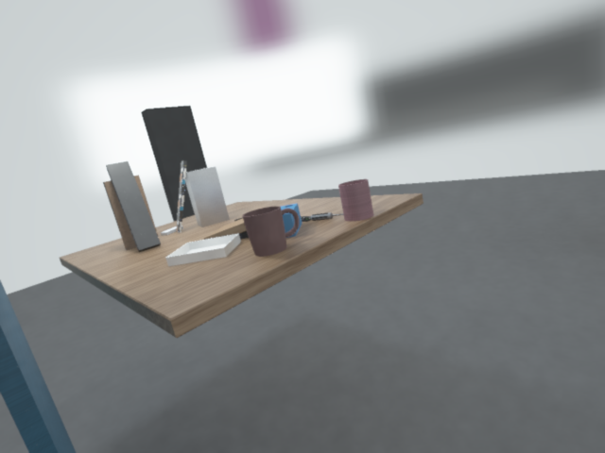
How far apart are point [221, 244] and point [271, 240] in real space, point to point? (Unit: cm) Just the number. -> 21
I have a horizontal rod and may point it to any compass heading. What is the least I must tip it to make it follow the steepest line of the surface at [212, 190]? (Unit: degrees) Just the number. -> 90
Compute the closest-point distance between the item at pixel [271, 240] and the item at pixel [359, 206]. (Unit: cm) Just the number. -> 13
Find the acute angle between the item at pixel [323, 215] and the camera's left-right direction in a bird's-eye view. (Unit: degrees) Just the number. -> 24
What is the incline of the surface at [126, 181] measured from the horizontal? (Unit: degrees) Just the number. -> 67
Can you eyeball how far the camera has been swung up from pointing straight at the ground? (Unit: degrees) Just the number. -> 77
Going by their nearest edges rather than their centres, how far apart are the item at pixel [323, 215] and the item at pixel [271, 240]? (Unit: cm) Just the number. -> 14
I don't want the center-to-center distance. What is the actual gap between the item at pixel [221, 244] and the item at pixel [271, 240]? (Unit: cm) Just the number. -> 6
